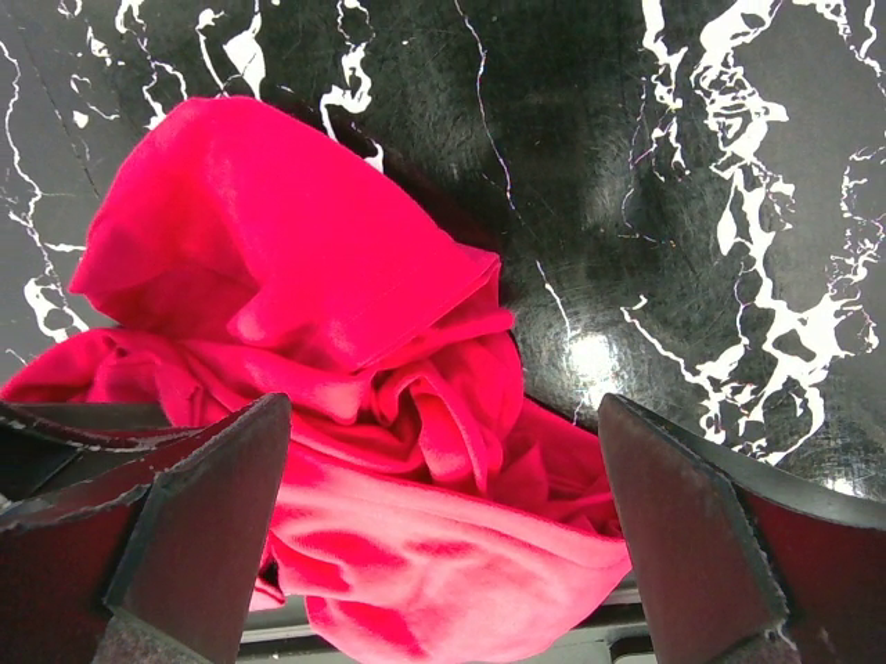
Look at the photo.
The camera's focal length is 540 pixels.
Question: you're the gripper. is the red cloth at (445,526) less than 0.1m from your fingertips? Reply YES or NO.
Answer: YES

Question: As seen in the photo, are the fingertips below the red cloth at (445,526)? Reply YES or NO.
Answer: NO

